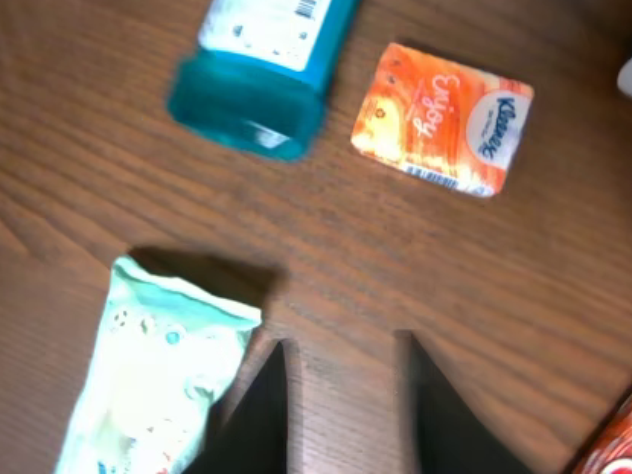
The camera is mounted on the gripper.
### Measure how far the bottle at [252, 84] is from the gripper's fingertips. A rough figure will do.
169 millimeters

